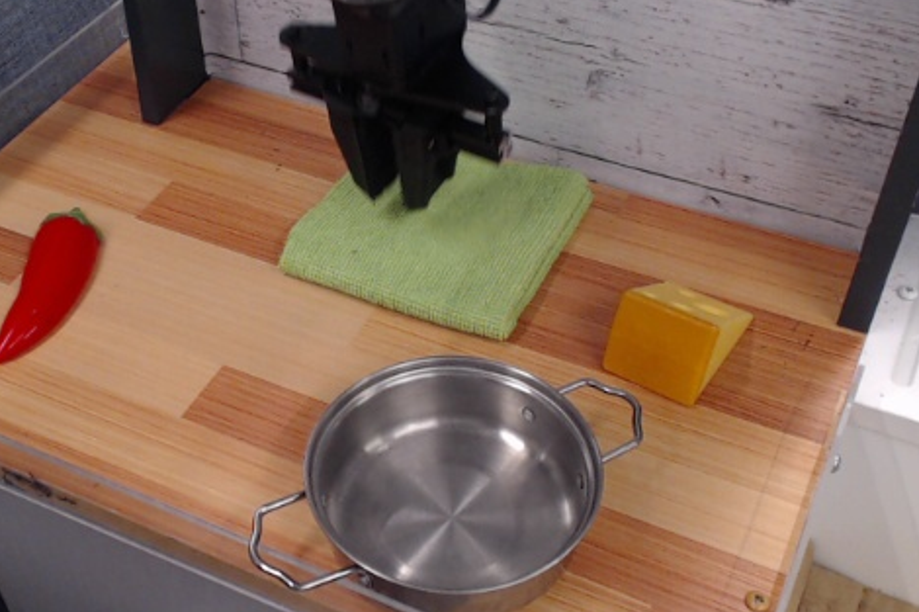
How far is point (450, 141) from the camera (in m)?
0.462
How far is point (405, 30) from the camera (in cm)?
43.5
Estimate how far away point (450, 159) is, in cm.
49.3
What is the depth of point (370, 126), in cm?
48.7
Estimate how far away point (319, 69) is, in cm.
49.1
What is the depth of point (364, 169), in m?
0.496
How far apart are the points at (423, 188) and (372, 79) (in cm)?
5.1
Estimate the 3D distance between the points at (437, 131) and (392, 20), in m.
0.052
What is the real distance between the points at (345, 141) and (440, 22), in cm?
6.5
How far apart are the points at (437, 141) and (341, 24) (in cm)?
5.9
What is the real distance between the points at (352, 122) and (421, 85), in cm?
3.9
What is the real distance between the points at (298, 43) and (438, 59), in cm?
5.9
